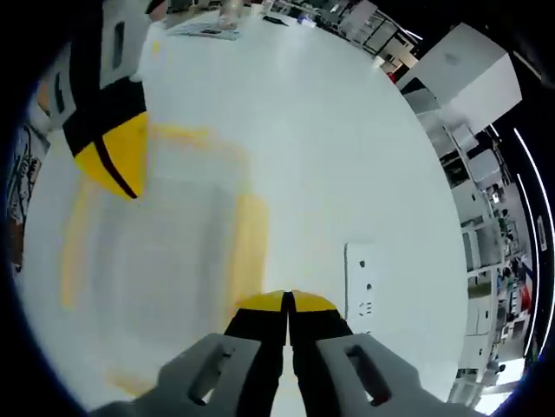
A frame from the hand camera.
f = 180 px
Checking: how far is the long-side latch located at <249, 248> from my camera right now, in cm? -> 18cm
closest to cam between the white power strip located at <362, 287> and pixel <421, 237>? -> The white power strip located at <362, 287>
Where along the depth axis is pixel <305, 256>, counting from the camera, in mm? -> 203mm
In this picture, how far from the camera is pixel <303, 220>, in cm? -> 22cm
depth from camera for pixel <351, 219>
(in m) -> 0.25m
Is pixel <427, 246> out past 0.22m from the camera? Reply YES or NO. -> YES
